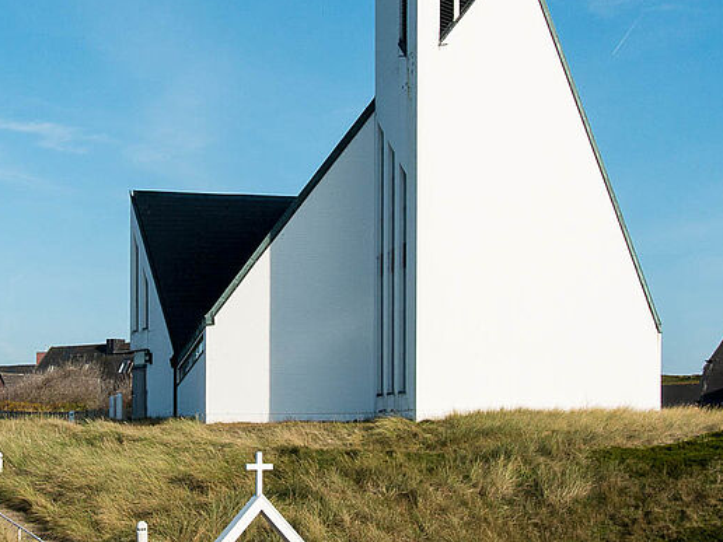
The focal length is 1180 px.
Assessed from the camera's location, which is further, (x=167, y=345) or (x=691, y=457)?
(x=167, y=345)

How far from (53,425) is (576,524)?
1538cm

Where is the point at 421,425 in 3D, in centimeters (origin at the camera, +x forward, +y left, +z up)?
(2482, -116, -313)

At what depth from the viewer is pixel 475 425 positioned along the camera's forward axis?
23.5 meters

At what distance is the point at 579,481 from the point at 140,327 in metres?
22.5

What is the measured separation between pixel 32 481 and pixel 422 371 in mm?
8818

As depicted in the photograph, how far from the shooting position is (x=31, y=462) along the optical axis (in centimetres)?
2215

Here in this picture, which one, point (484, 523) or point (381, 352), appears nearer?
point (484, 523)

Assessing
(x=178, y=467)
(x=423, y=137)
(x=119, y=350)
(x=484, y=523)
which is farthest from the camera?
(x=119, y=350)

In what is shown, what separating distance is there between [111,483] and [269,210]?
21.5m

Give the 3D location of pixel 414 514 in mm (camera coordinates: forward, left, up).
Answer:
(17311, -704, -3449)

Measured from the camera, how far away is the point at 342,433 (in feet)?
80.5

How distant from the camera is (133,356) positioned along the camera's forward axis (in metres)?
38.3

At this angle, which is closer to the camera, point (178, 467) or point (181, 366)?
point (178, 467)

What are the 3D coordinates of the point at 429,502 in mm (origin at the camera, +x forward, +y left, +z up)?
(17766, -945, -3352)

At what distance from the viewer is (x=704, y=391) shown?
143ft

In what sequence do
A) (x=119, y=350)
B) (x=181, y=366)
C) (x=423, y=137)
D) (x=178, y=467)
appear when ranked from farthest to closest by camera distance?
(x=119, y=350), (x=181, y=366), (x=423, y=137), (x=178, y=467)

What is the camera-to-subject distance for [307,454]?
21391mm

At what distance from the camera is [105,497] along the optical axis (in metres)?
18.3

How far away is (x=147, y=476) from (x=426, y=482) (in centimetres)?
464

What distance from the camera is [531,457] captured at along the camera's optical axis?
2002 centimetres

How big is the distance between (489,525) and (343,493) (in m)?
2.25

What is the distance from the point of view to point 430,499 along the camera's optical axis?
17.9 m
